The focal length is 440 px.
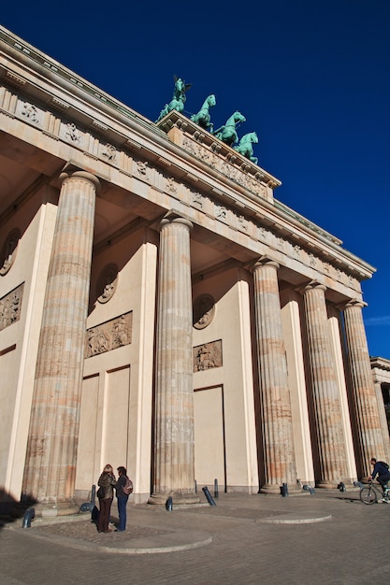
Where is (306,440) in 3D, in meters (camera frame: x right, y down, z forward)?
(5.52, 7.35, 21.89)

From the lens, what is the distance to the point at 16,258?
16.0 metres

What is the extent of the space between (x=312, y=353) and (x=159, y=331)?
10283 mm

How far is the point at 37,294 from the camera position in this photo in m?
13.7

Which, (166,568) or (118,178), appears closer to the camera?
(166,568)

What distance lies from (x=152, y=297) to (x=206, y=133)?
30.7 feet

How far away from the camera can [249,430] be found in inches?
745

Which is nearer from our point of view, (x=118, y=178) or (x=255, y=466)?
(x=118, y=178)

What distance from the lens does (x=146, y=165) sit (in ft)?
54.9

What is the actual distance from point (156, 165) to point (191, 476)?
11.2 meters

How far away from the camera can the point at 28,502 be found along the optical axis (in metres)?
10.4

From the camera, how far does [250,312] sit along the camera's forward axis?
2130cm

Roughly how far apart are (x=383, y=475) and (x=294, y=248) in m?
12.6

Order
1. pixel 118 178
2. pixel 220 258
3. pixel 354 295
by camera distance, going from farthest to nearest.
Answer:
pixel 354 295, pixel 220 258, pixel 118 178

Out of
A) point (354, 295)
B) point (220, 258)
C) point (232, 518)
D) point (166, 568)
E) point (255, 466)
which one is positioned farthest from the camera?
point (354, 295)

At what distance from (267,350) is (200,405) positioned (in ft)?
14.9

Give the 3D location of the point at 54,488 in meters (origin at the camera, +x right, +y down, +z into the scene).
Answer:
(-3.39, 4.74, 10.68)

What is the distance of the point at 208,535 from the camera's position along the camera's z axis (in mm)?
7668

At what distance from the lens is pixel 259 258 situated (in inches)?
819

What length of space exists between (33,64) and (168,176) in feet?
19.9

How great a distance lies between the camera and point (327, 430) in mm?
20922

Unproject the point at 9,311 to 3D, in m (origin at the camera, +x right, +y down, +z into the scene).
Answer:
(-6.33, 0.66, 15.10)

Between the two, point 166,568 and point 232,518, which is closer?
point 166,568
